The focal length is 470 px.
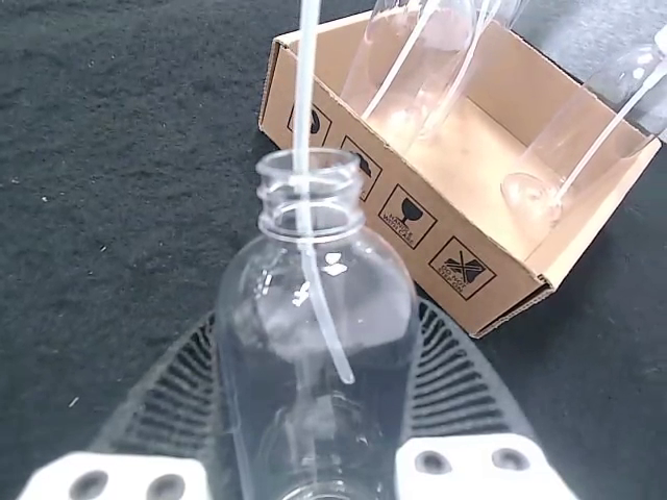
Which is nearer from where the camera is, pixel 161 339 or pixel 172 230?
pixel 161 339

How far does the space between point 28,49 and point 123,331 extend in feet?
0.52

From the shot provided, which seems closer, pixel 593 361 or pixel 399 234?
pixel 399 234

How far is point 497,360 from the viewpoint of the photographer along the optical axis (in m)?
0.21

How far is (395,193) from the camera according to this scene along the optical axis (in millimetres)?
188

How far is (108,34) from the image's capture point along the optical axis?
252 mm

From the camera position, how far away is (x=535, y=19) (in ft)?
1.40

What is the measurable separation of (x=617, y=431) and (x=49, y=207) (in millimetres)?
253

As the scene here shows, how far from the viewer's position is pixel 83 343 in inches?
6.41

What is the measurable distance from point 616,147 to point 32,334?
9.80 inches

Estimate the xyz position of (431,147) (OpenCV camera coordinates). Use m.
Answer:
(0.060, -0.056, 0.272)

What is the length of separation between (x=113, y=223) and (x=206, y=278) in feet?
0.14

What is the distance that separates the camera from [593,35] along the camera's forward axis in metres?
0.41

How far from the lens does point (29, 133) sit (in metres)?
0.20

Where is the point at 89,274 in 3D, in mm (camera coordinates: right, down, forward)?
(-89, 11, 177)

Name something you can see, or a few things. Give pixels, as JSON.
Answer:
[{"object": "bottle", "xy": [312, 207]}]

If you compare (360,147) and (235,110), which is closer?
(360,147)

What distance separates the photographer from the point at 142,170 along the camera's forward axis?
21.0 centimetres
